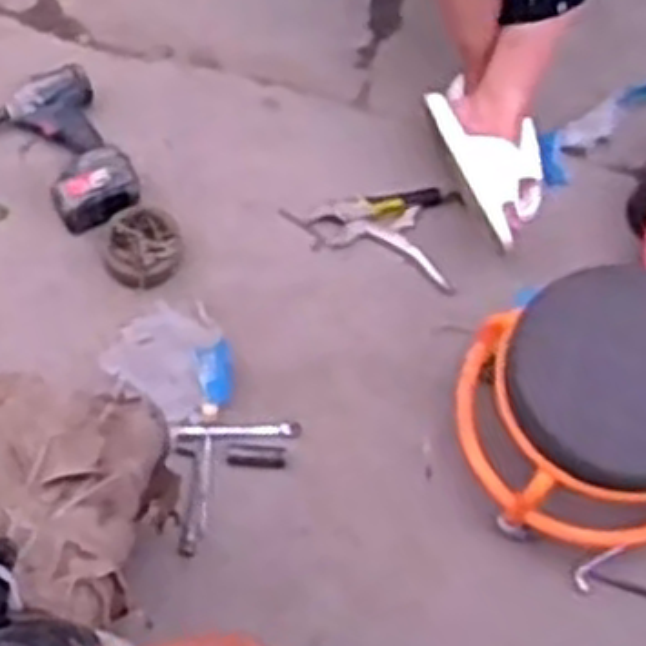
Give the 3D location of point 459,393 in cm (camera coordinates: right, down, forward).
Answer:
(17.1, 9.2, 163.1)

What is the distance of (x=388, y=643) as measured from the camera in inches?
60.57

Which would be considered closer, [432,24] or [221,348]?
[221,348]

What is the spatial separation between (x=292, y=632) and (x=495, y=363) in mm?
417

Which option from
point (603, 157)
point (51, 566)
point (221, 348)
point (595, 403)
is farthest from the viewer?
point (603, 157)

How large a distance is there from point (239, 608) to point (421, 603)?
22.6 centimetres

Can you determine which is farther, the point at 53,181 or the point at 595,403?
the point at 53,181

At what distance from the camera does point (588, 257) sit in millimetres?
1789

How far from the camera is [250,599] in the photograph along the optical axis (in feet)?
5.157

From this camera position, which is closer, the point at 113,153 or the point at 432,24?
the point at 113,153

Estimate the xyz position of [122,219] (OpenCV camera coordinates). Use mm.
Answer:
(-271, -140, 1693)

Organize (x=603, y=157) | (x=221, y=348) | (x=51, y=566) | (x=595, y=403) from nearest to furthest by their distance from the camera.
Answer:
(x=51, y=566) → (x=595, y=403) → (x=221, y=348) → (x=603, y=157)

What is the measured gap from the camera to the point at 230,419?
5.336 ft

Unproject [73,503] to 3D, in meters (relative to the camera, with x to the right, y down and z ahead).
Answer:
(-0.270, 0.196, 1.335)

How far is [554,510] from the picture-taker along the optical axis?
1546 millimetres

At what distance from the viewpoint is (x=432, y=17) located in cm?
194.3

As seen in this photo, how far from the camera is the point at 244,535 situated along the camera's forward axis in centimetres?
159.6

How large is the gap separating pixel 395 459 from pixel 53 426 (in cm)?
45.8

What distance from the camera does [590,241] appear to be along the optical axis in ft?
5.939

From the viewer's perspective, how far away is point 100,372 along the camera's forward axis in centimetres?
160.8

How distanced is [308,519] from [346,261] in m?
0.375

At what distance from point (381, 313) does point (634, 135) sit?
1.649 feet

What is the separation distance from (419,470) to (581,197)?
500mm
